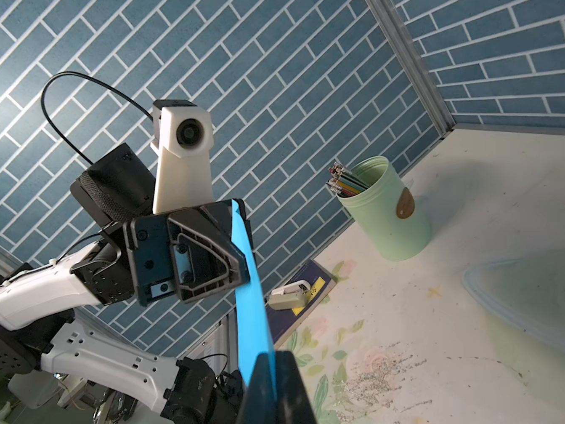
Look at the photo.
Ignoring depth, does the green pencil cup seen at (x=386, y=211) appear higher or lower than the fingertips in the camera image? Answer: higher
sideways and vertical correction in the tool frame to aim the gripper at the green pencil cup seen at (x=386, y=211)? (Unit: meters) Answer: right 0.195, then down 0.141
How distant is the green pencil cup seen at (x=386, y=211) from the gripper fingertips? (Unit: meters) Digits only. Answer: 0.433
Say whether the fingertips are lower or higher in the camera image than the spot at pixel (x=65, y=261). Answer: lower
